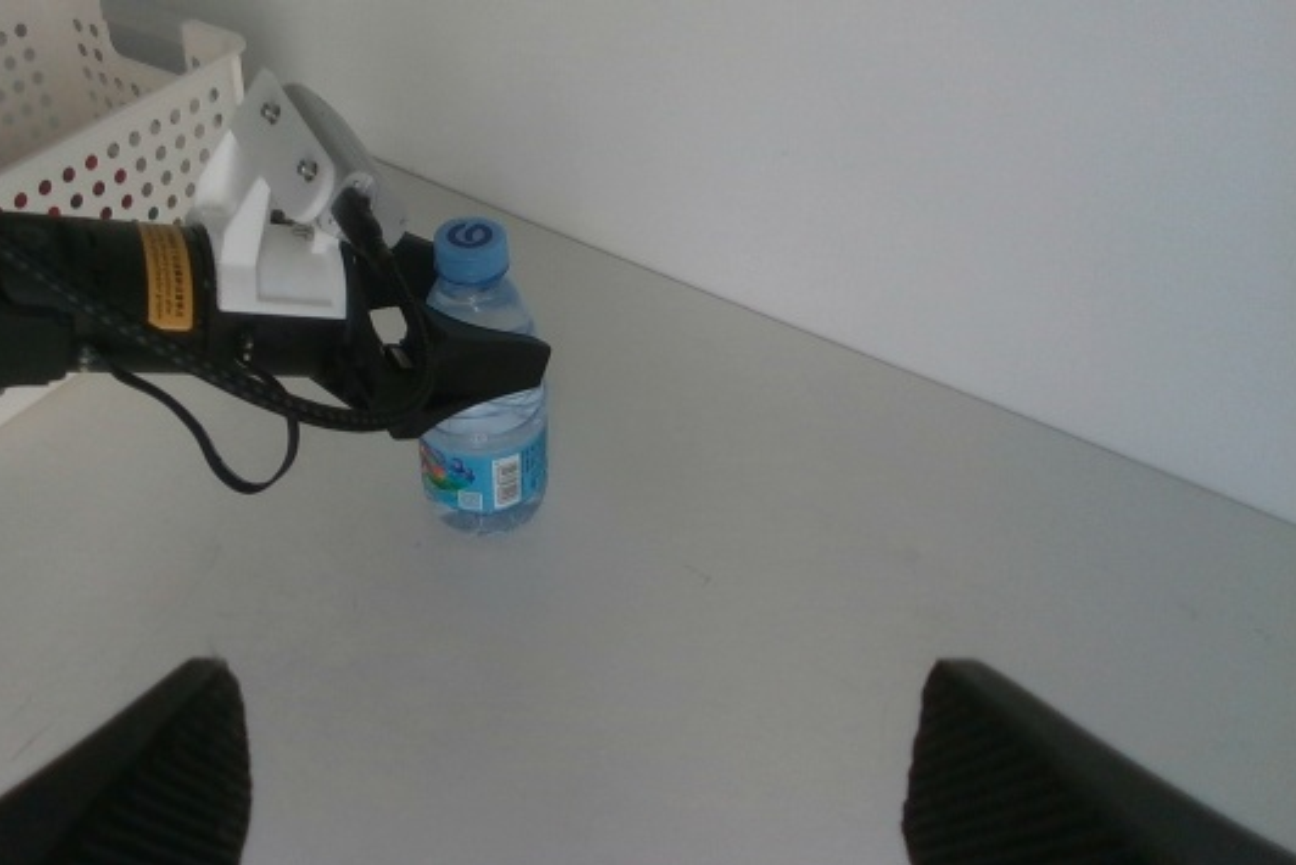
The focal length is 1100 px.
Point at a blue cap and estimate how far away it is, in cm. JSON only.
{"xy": [468, 240], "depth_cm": 44.4}
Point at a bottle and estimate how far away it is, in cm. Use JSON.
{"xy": [486, 449], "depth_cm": 49.5}
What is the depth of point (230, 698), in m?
0.111
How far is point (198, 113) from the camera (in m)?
0.652
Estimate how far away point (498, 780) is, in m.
0.472
